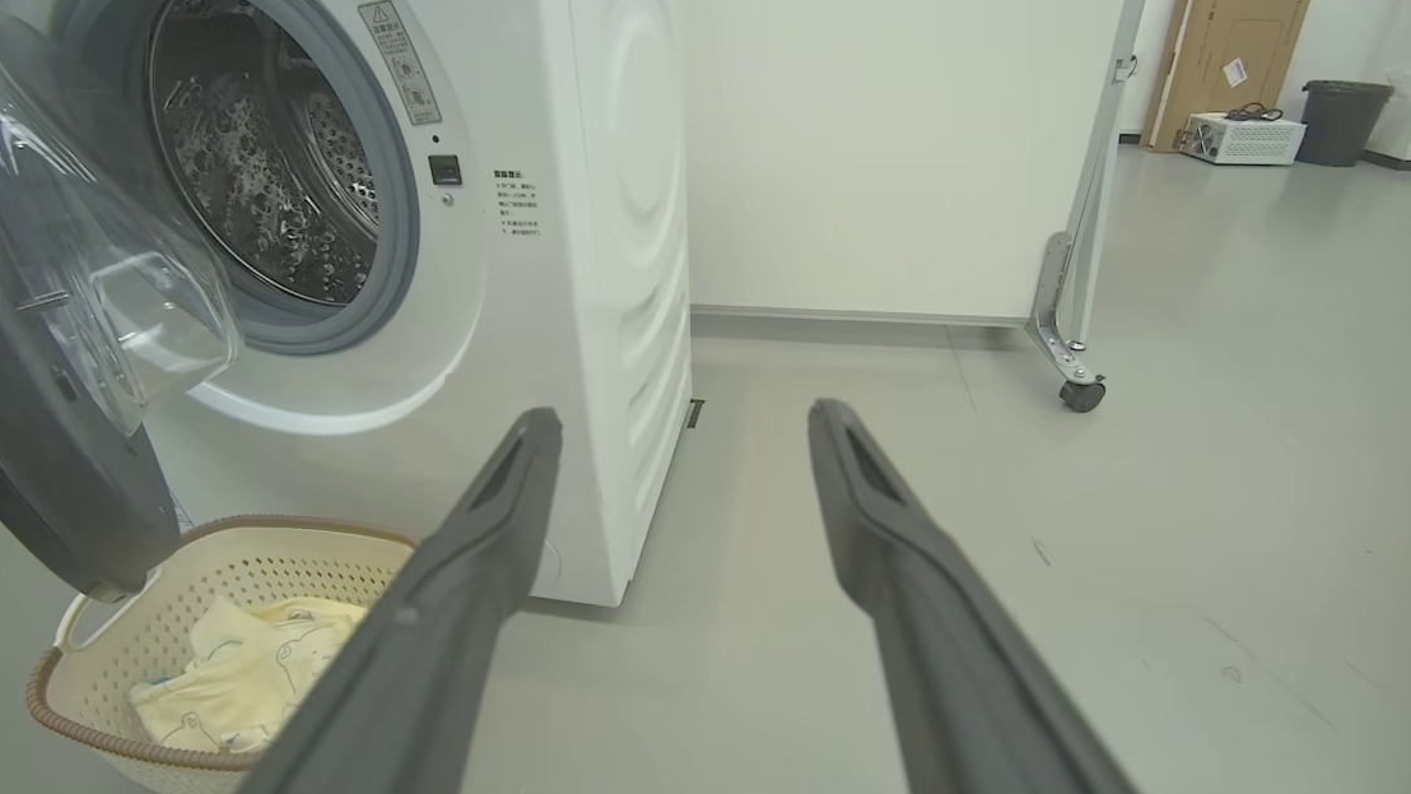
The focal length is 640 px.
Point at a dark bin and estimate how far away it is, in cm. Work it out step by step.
Position in the image: (1340, 120)
Edge pixels: (1300, 119), (1373, 126)
Size in the image = sqrt((1373 - 1300)^2 + (126 - 119)^2) = 73 px
True size: about 26.1 cm
Depth = focal length * true size / size in the image = 640 * 26.1 / 73 = 228.8 cm
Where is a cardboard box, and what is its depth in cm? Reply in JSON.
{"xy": [1230, 50], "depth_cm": 243.4}
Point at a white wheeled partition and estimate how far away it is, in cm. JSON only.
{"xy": [893, 101], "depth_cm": 97.6}
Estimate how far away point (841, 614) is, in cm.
66.9
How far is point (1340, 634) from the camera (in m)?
0.611
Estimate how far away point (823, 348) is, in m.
1.189
